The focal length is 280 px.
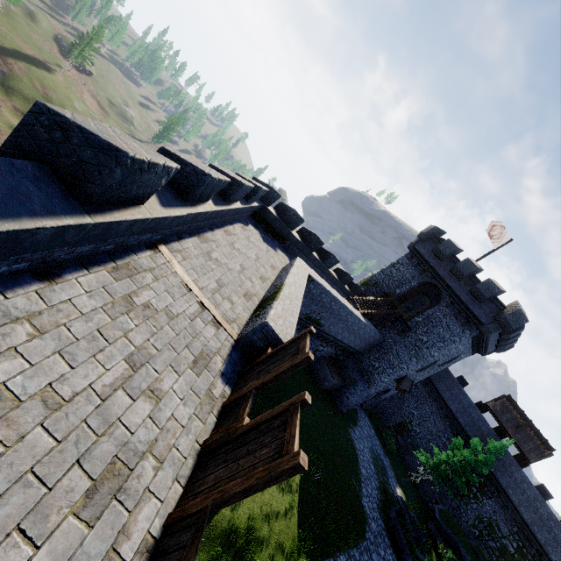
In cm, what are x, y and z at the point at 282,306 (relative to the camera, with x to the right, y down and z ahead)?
(6, 75, 809)

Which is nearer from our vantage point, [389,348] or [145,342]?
[145,342]

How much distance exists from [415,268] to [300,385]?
16493mm

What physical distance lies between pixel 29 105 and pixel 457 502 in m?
91.0

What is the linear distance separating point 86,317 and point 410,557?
25155mm

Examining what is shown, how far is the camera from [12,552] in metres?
2.29

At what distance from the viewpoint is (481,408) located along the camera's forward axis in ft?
107

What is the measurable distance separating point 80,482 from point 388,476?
30.7 m

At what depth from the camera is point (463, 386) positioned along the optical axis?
37.1 m

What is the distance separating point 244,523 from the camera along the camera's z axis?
38.2 ft

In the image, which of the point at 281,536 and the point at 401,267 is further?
the point at 401,267

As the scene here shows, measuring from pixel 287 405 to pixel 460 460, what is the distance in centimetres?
3169

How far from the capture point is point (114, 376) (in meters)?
3.87

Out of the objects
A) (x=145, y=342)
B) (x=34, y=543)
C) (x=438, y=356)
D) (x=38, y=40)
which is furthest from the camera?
(x=38, y=40)

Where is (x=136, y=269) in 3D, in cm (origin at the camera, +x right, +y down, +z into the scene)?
(-283, -21, 550)

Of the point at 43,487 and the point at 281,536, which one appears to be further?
the point at 281,536

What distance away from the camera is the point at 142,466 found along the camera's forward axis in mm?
3490

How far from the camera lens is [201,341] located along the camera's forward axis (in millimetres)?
5812

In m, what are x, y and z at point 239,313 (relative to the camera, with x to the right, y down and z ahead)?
(-1.16, 0.94, 7.98)

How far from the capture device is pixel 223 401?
17.6 feet

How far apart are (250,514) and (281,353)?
10750 mm

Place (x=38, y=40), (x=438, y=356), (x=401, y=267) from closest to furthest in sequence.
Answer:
(x=438, y=356) < (x=401, y=267) < (x=38, y=40)

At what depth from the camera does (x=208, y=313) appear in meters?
6.62
